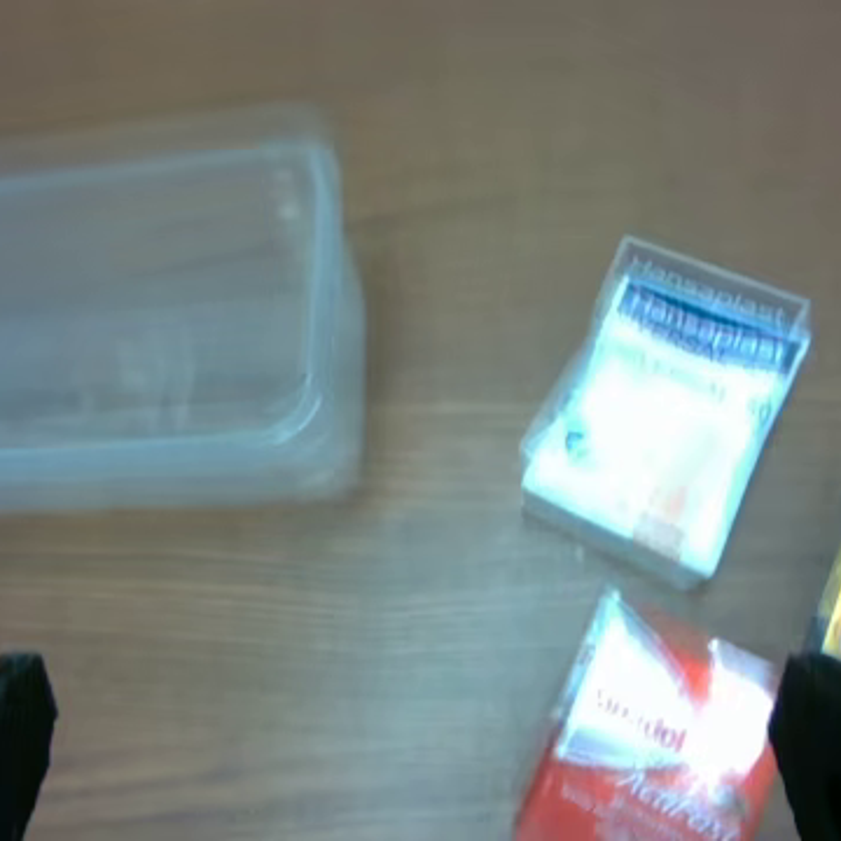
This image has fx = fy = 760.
the container @ (22, 325) along-axis offset from the gripper tips = 34 centimetres.
left/right shift for the container @ (22, 325) = 22 centimetres left.
